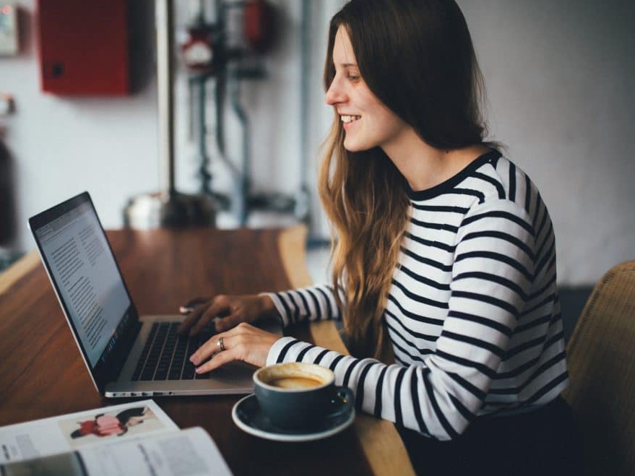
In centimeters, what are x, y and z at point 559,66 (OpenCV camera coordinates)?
(130, -92, 331)

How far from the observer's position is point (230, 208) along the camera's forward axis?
3364 mm

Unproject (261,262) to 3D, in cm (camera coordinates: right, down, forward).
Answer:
(-16, 7, 172)

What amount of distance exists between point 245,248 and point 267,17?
5.47 ft

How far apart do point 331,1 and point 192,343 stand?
7.86ft

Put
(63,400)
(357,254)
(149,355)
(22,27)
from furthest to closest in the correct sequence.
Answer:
1. (22,27)
2. (357,254)
3. (149,355)
4. (63,400)

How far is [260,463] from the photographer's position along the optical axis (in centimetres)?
71

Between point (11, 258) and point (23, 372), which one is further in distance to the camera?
point (11, 258)

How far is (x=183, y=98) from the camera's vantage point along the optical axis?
323cm

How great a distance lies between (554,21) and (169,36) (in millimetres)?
2036

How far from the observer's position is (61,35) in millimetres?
2934

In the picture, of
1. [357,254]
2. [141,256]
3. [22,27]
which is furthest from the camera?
[22,27]

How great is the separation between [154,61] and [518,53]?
1.91m

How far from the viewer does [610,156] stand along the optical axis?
3460 mm

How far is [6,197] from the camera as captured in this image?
126 inches

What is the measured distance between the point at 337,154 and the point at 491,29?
7.30 feet

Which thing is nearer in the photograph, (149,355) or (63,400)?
(63,400)

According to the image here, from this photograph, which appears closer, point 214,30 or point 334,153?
point 334,153

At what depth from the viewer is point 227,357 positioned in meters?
0.94

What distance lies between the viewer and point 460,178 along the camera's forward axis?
1096mm

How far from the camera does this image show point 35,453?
27.4 inches

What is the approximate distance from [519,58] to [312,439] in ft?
9.87

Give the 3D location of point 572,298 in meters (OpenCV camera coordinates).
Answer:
(1.42, 0.34, 3.44)
